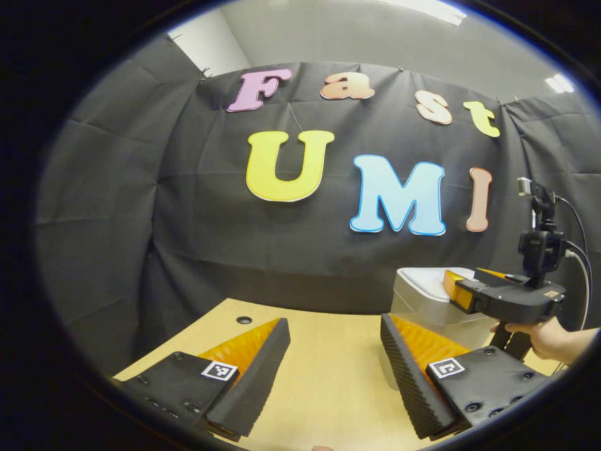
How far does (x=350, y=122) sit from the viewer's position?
0.727m

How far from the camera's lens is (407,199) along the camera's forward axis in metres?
0.666

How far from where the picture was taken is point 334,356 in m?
0.427

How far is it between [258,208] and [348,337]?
2.010ft

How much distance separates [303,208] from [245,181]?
10.55 inches

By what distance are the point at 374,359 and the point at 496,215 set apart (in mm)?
887

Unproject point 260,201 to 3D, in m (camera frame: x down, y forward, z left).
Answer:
(-0.106, 0.763, 0.158)

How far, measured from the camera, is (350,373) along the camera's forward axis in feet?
1.135

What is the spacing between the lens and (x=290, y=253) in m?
0.755

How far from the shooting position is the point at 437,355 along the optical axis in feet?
0.209

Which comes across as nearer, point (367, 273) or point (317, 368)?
point (317, 368)

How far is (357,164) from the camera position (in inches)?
27.48

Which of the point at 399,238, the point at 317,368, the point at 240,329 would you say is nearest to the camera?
the point at 317,368

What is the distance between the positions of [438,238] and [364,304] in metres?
0.424

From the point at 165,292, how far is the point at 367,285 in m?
1.000

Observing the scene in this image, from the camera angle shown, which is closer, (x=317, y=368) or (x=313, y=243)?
(x=317, y=368)

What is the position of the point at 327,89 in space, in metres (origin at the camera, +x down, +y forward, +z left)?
(-0.720, 0.729, -0.091)

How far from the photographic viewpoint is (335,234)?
735mm

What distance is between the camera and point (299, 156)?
749 mm

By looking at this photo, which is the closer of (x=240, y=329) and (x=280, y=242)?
(x=240, y=329)

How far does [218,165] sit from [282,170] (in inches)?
11.60

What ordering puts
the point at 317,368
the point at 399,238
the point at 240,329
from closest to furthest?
1. the point at 317,368
2. the point at 240,329
3. the point at 399,238

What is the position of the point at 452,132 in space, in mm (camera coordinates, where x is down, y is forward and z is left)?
(-507, 629, -676)
